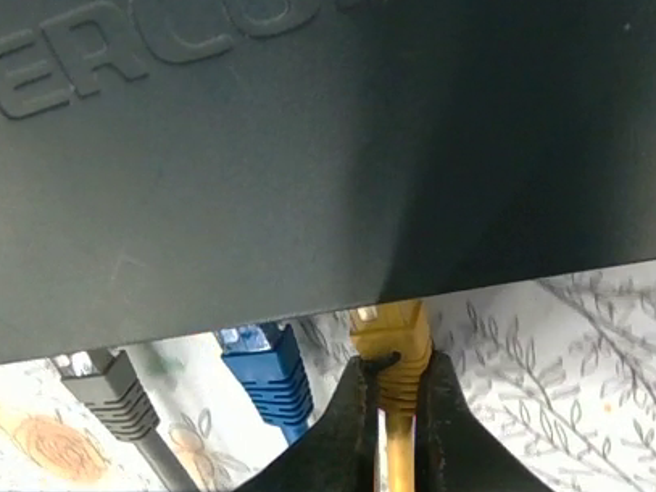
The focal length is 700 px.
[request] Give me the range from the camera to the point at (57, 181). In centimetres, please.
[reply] It's roughly 12.0 centimetres from the lens.
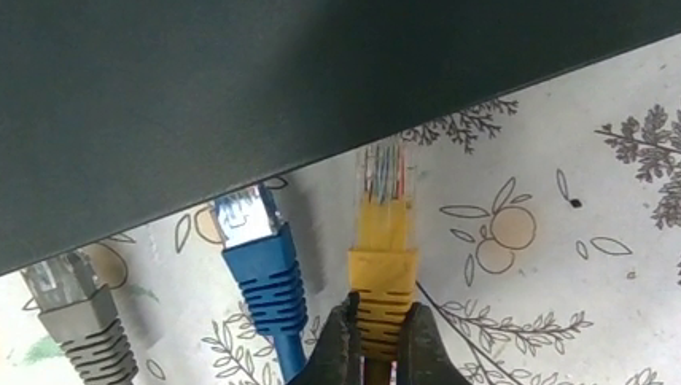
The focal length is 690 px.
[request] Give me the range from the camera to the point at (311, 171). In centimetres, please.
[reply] It's roughly 15.2 centimetres from the lens.
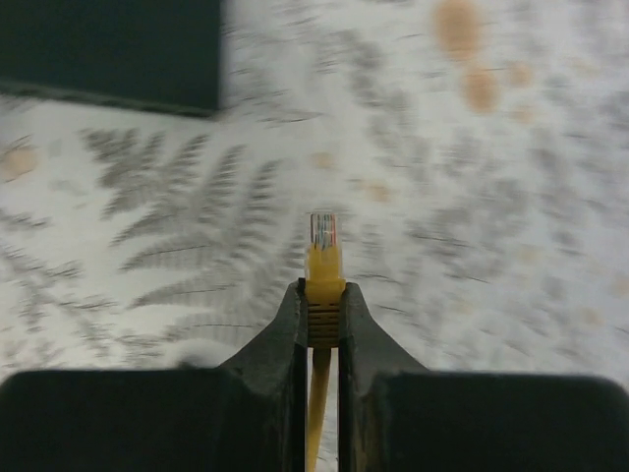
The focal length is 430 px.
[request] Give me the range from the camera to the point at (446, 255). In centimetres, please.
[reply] It's roughly 27.2 centimetres from the lens.
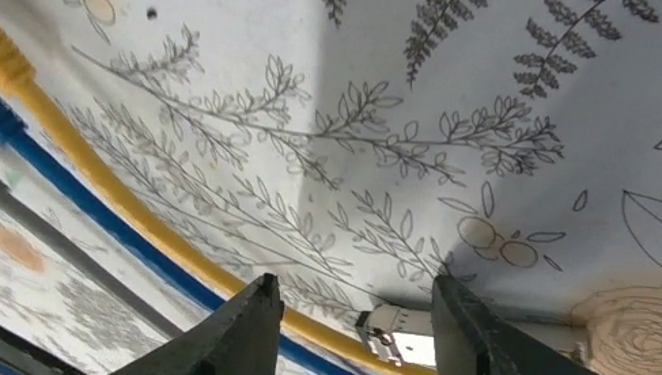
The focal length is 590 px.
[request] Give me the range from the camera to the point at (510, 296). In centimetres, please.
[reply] It's roughly 14.0 centimetres from the lens.
